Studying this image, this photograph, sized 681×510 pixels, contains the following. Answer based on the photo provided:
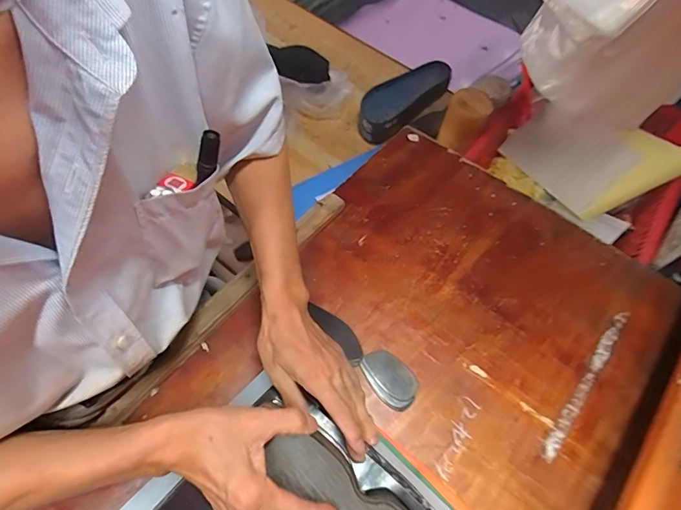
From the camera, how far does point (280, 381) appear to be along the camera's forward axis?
0.453 m

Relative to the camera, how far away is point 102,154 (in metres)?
0.225

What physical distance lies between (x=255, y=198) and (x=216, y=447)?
25.4 centimetres

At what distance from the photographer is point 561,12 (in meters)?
0.401

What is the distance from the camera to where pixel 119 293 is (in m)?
0.326

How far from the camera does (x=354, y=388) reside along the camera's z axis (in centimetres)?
46.2

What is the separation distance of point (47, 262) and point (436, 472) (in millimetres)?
437

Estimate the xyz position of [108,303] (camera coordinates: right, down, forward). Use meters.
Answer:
(-0.170, 0.035, 0.318)

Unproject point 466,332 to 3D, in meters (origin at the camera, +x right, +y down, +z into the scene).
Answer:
(0.165, 0.102, 0.567)

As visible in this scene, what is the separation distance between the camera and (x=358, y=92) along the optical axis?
1081mm

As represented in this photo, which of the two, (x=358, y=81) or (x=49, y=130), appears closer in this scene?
(x=49, y=130)

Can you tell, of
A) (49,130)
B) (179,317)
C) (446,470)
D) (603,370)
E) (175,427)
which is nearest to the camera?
(49,130)

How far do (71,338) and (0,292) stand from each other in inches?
2.80

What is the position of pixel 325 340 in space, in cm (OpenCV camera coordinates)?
(-1.7, 9.5, 47.9)

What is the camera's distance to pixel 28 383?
1.040ft

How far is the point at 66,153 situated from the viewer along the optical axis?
225mm

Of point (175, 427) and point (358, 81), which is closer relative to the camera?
point (175, 427)

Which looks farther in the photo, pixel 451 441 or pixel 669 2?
pixel 669 2

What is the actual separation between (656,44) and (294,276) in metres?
0.630

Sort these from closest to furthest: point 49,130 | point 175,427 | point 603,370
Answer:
point 49,130 < point 175,427 < point 603,370

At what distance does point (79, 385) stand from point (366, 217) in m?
0.424

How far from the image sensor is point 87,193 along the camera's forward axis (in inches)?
9.20

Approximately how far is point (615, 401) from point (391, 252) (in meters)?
0.340
